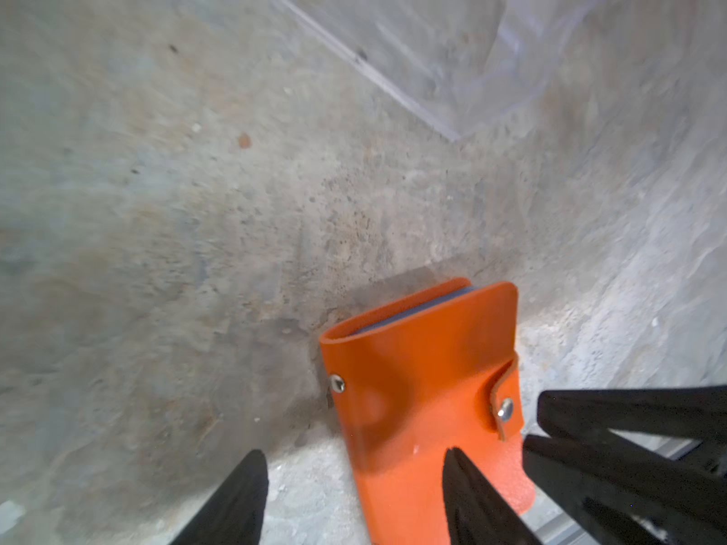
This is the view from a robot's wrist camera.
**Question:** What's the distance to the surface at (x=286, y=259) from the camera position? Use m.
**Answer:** about 0.098 meters

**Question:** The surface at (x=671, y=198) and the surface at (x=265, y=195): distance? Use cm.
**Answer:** about 22.1 centimeters

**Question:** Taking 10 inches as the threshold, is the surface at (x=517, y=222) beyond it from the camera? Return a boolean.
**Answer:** false

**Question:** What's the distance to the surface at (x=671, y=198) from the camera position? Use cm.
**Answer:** about 18.0 centimeters

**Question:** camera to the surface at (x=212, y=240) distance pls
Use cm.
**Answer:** about 8.9 centimeters

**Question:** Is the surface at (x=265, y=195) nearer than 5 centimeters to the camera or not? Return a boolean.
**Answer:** false

